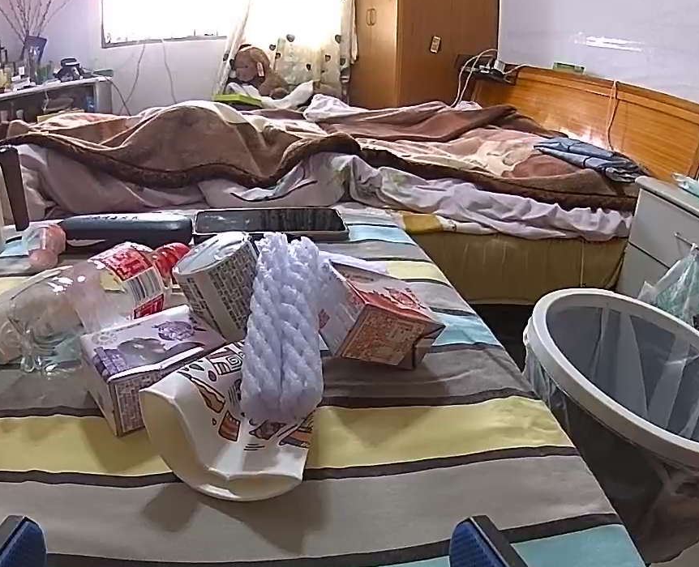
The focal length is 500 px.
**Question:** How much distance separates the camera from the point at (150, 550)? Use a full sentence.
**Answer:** The point at (150, 550) sits 6.5 inches from the camera.

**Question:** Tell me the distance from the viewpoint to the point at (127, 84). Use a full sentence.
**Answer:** Measured from the camera, the point at (127, 84) is 101.9 inches away.

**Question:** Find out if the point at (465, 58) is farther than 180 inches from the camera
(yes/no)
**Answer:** no

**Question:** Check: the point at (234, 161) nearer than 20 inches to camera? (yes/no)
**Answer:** no

